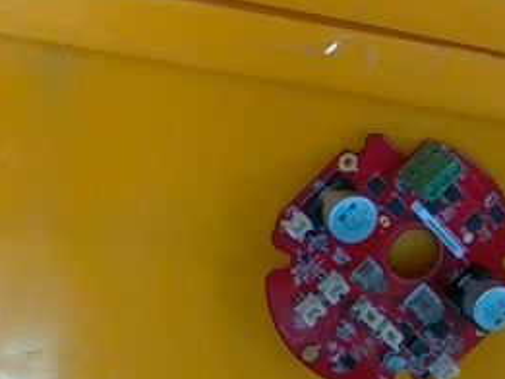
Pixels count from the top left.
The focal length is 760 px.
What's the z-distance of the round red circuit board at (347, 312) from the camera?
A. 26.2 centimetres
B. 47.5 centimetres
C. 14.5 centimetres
A. 26.2 centimetres
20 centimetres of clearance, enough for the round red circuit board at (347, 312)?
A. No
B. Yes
B. Yes
